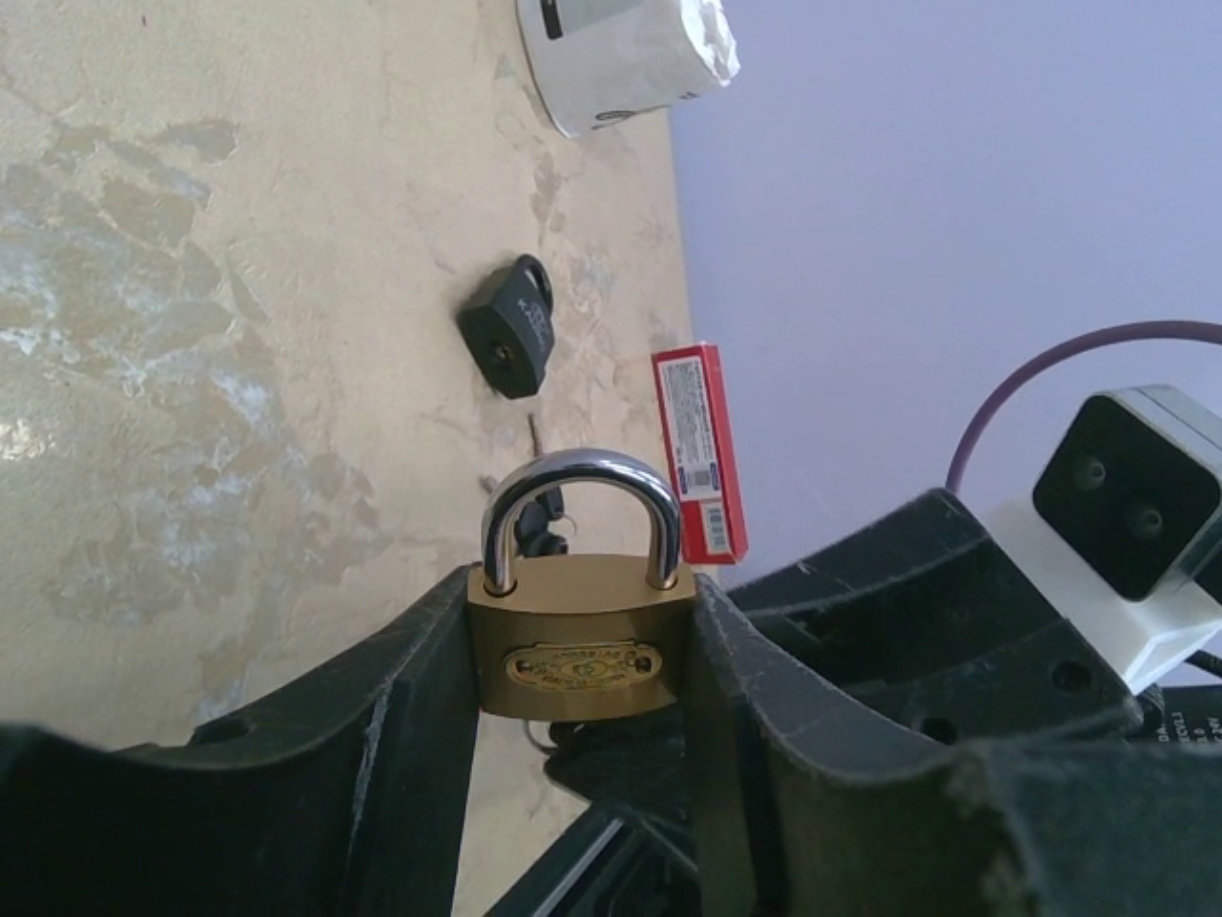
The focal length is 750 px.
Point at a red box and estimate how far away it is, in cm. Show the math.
Position in the image: (684, 373)
Edges: (684, 348), (718, 564)
Size in the image = sqrt((718 - 684)**2 + (564 - 348)**2) = 219 px
Actual size ~ 18.6 cm
Distance from the camera = focal length * actual size / size in the image = 750 * 18.6 / 219 = 63.7 cm
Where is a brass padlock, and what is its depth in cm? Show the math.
Position in the image: (579, 635)
Edges: (468, 585), (694, 585)
Size in the image = 694 - 468 = 226 px
Actual size ~ 3.8 cm
Distance from the camera = focal length * actual size / size in the image = 750 * 3.8 / 226 = 12.6 cm
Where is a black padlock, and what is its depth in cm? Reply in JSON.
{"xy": [506, 333], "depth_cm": 37.2}
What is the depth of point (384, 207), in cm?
33.4
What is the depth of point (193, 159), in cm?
24.7
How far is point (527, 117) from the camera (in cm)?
47.1
